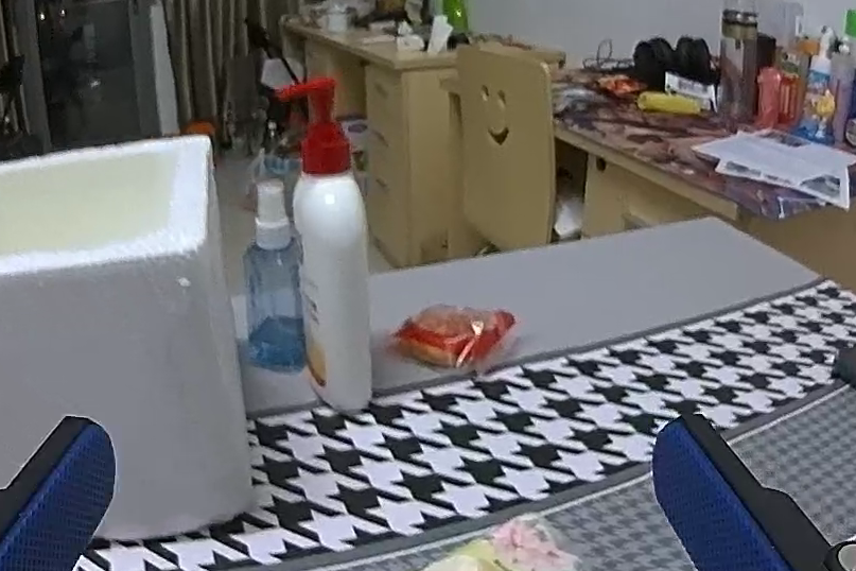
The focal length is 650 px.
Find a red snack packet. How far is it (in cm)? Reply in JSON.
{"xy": [454, 335], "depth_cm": 43.6}
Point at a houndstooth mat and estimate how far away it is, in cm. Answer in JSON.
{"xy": [484, 447], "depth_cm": 36.2}
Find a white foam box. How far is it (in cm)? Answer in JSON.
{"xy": [49, 330], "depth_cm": 23.3}
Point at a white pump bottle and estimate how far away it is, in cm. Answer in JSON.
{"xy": [332, 256], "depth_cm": 35.8}
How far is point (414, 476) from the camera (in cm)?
34.3
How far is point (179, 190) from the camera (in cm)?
29.8
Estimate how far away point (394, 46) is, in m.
2.143
